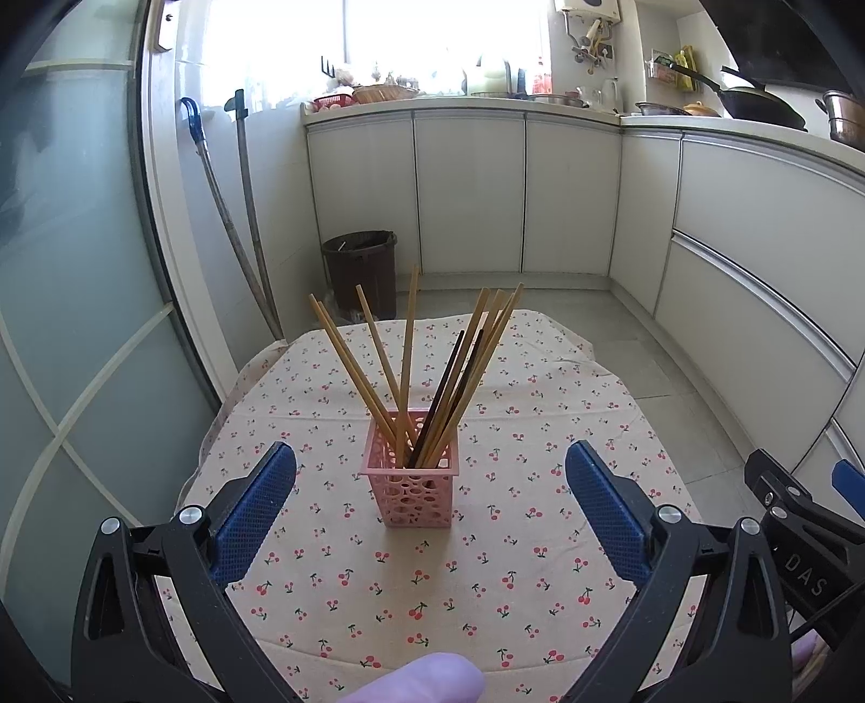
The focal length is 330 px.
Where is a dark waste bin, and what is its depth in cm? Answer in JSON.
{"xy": [360, 270], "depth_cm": 100.0}
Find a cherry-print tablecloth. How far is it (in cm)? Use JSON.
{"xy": [432, 585], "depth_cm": 24.6}
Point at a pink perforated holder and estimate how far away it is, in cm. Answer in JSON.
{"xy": [414, 478], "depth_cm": 25.0}
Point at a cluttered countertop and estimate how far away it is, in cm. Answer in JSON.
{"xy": [464, 101], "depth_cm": 90.9}
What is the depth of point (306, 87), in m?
0.906
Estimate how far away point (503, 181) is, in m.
1.083
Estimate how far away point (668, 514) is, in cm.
6.1
